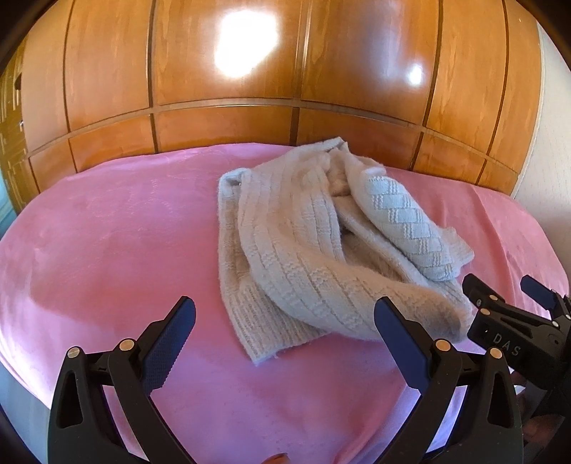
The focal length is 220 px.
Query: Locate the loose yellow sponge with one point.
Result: Not found.
